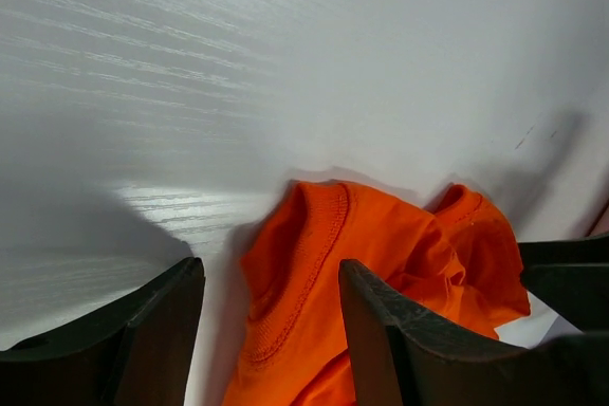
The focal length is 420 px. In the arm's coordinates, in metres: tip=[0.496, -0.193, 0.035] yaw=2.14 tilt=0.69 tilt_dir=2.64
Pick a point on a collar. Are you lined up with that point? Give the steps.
Collar: at (299, 279)
Where the gripper would land if it went straight down: (253, 250)
Error right in the image ≈ 0.014 m
Error up in the image ≈ -0.014 m
Image right, in the arm's axes = (cos(yaw), sin(yaw)) = (cos(2.14), sin(2.14)) = (-0.539, 0.842)
Image up, in the arm's axes = (-sin(yaw), cos(yaw)) = (-0.842, -0.539)
Move = error right · image right + error up · image up = 0.014 · (-0.539, 0.842) + (-0.014) · (-0.842, -0.539) = (0.004, 0.019) m
Target = tip + move = (0.496, -0.193) + (0.004, 0.019) = (0.500, -0.174) m
Length of the move = √(0.004² + 0.019²) = 0.019 m
Lined up (within 0.02 m)? 0.019 < 0.02, so yes
